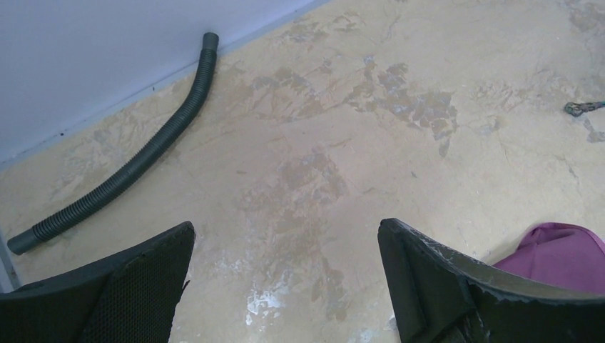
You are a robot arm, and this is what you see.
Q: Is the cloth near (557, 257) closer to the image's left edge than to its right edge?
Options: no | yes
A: no
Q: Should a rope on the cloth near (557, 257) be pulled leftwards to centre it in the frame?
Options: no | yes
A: yes
